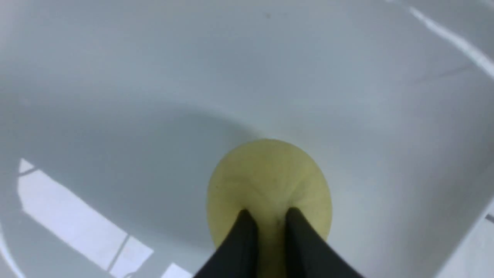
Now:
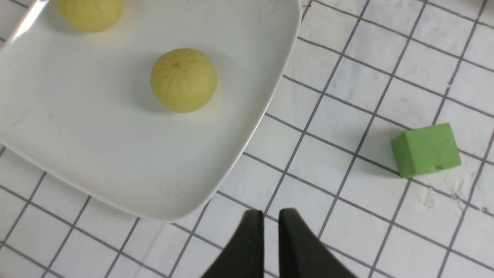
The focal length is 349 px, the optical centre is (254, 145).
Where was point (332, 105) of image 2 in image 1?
out of view
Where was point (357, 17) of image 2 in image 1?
out of view
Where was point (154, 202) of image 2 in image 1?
out of view
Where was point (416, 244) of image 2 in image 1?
out of view
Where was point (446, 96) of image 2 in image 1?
out of view
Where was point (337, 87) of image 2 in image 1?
out of view
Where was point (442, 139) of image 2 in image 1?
out of view
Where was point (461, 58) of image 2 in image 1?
out of view
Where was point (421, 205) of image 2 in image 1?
out of view
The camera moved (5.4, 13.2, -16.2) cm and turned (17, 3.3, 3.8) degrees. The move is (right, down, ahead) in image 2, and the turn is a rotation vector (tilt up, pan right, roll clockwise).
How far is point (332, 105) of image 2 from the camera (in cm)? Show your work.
Same point in image 1: out of view, so can't triangulate
Depth ≈ 31.0 cm
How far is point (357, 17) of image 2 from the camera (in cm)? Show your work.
Same point in image 1: out of view, so can't triangulate
Depth ≈ 32.7 cm
